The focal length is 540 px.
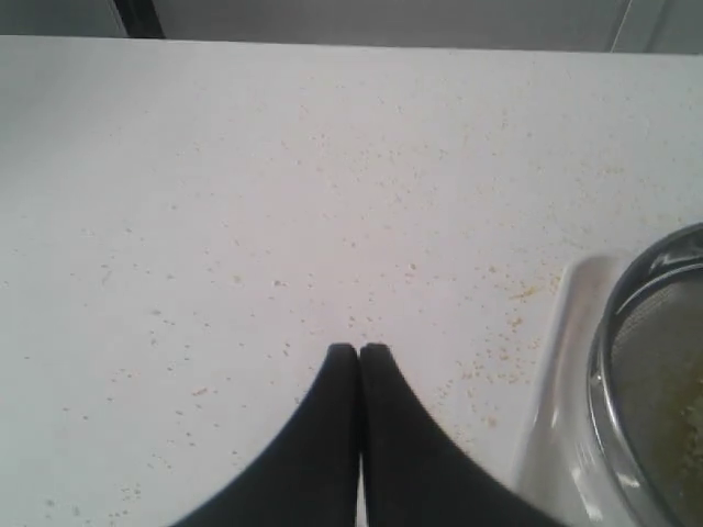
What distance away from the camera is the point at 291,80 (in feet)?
1.731

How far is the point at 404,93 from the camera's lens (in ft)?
1.654

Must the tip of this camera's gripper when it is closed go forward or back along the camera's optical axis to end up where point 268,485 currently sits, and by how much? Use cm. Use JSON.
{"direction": "back", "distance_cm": 5.3}

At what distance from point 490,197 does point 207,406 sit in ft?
0.820

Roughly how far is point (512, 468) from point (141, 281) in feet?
0.868

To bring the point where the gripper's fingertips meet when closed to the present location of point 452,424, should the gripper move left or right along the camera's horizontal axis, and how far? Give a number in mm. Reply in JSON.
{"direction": "right", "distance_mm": 55}

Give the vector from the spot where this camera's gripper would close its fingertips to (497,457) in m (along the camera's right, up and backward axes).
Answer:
(0.077, -0.085, -0.172)

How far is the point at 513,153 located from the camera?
1.454 ft

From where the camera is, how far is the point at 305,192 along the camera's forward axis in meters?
0.427

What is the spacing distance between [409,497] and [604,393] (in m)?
0.249

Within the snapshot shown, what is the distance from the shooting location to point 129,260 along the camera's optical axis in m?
0.391

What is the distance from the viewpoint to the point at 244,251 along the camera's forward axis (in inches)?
15.39

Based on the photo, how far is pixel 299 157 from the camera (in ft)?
1.491

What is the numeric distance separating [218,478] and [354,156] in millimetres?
265

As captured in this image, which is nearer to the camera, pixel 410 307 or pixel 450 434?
pixel 450 434

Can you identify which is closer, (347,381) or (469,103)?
(347,381)

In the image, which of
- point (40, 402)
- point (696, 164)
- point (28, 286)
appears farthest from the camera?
point (696, 164)

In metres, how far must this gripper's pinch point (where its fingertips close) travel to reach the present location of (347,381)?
0.024

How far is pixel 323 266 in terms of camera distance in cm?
37.9

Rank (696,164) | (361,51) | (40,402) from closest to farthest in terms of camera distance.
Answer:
(40,402)
(696,164)
(361,51)

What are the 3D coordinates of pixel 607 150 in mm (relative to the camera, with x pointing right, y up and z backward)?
(208, 71, -440)

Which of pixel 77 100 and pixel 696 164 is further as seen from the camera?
pixel 77 100

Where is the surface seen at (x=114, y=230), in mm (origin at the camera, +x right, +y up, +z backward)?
(-178, 7, -411)

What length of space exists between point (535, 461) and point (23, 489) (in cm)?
27.4

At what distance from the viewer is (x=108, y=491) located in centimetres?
29.1

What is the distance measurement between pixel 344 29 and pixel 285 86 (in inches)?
19.33

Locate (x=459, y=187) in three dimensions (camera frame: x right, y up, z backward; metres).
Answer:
(0.086, 0.040, -0.422)
